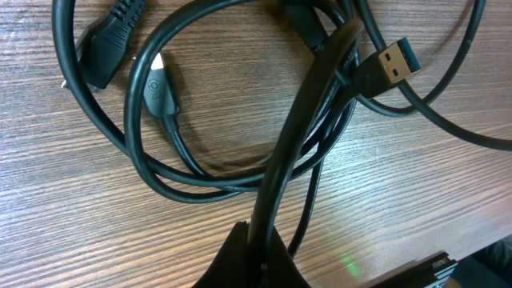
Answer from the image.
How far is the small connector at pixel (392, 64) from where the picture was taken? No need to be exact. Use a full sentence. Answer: Seen from the camera, the small connector at pixel (392, 64) lies at a depth of 9 centimeters.
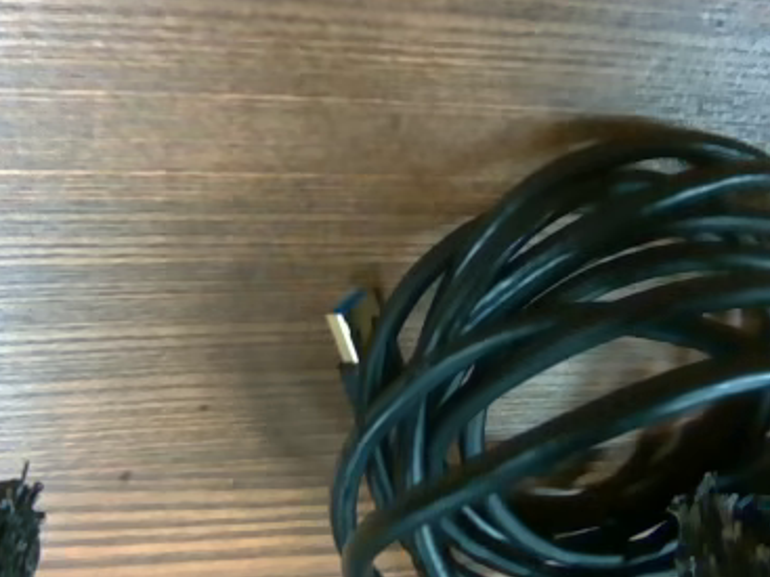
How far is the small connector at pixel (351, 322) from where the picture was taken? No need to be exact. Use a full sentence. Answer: Seen from the camera, the small connector at pixel (351, 322) lies at a depth of 15 centimeters.
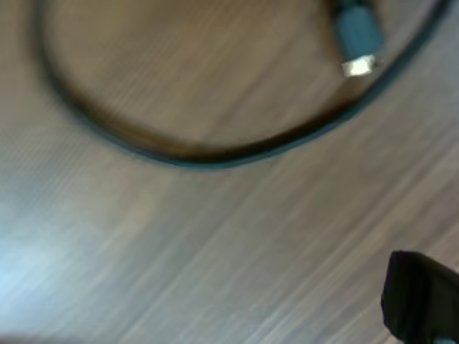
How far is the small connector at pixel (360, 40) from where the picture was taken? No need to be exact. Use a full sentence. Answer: Seen from the camera, the small connector at pixel (360, 40) lies at a depth of 18 centimeters.
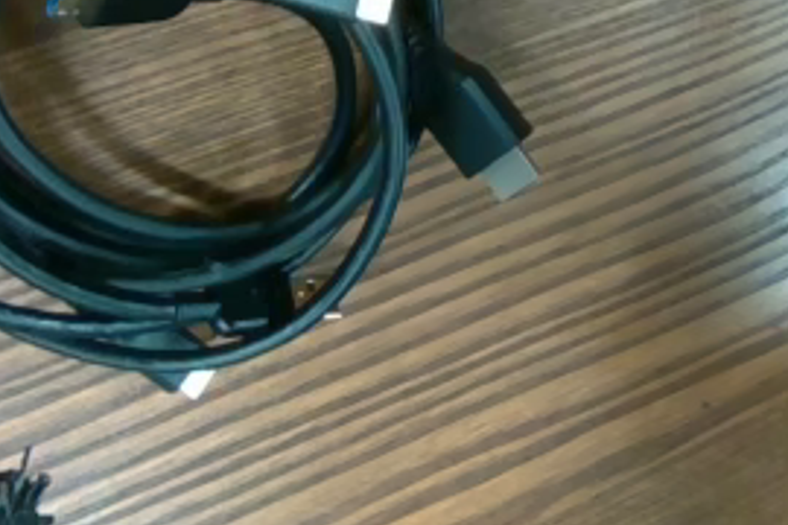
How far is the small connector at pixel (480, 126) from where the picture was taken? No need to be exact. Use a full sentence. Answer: Seen from the camera, the small connector at pixel (480, 126) lies at a depth of 23 centimeters.
